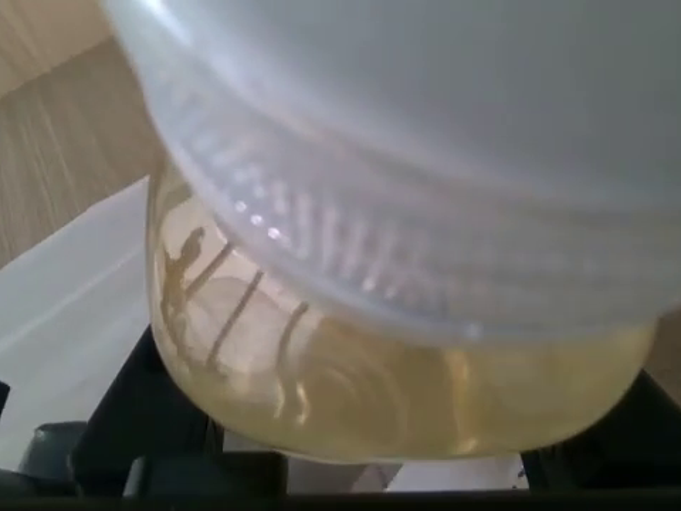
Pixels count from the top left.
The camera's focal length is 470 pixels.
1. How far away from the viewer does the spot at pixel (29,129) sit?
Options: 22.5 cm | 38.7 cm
38.7 cm
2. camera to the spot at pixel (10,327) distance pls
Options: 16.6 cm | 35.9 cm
16.6 cm
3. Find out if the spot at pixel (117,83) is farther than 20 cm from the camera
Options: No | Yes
Yes
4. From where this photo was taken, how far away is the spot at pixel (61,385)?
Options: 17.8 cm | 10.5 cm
17.8 cm
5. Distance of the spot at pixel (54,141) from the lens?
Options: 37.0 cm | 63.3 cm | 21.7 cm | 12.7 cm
37.0 cm
